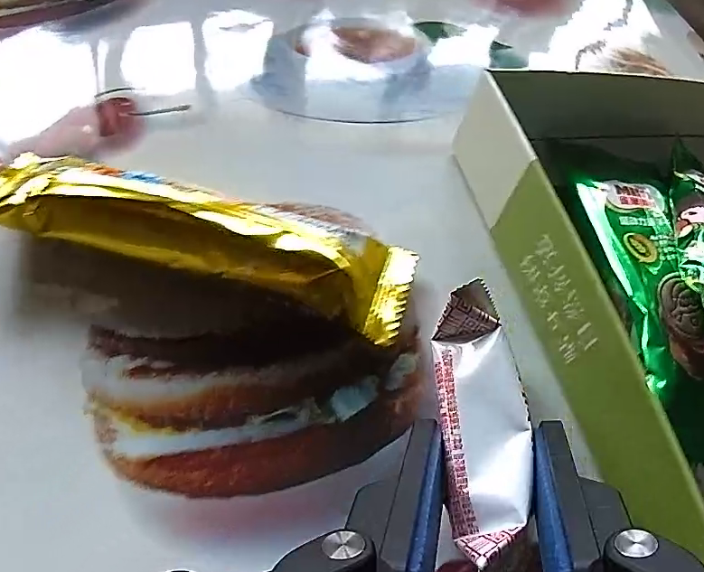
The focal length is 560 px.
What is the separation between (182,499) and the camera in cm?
12.4

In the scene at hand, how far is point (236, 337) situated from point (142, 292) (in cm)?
3.1

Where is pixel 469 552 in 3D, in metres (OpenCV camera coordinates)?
(0.021, 0.052, 0.098)

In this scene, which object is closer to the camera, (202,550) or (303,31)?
(202,550)

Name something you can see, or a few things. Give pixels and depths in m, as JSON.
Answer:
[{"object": "table", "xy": [233, 71], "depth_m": 0.196}, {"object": "white snack packet", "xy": [482, 460], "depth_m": 0.107}, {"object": "gold packet", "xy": [188, 234], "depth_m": 0.137}]

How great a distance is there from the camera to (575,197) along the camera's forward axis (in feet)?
0.566

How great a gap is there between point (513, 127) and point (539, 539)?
10.8cm

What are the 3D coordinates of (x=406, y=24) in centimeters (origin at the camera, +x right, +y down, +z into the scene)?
(1.9, -11.5, 22.6)

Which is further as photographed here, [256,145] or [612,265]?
[256,145]

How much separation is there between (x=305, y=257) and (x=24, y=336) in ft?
0.278

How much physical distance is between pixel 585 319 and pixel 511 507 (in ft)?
0.178

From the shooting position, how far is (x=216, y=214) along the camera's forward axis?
135 millimetres

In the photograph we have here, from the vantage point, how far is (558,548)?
7.4 cm

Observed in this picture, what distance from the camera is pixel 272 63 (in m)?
0.201

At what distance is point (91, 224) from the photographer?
0.448ft

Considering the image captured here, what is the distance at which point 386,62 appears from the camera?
0.210m

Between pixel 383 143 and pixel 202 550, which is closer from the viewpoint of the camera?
pixel 202 550

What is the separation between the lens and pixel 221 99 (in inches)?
7.43
